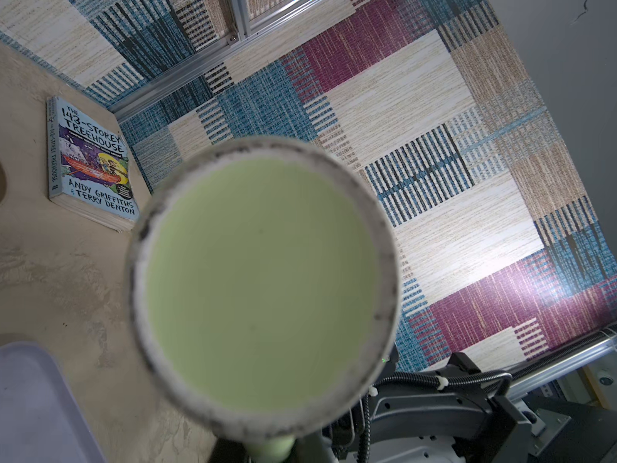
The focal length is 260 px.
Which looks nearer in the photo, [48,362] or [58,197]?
[48,362]

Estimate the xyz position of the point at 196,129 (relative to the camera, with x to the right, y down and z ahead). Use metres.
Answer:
(-0.299, -0.252, 0.640)

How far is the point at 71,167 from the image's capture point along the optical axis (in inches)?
12.80

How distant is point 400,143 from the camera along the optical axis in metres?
0.68

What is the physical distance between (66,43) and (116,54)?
9.3cm

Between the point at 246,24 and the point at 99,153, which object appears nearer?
the point at 99,153

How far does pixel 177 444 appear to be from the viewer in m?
0.34

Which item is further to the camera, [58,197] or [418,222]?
[418,222]

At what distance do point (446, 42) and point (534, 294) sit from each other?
2.024 feet

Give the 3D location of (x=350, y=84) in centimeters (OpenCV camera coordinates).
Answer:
(10.0, -34.9, 66.7)

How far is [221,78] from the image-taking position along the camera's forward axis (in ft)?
2.10

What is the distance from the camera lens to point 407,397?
33.5 cm

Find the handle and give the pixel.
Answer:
(271, 446)

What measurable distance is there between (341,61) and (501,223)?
544 millimetres

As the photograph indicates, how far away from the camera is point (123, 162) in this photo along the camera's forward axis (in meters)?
0.45

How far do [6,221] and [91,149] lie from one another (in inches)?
7.96

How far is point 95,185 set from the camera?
357 millimetres

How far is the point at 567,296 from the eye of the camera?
2.433 feet
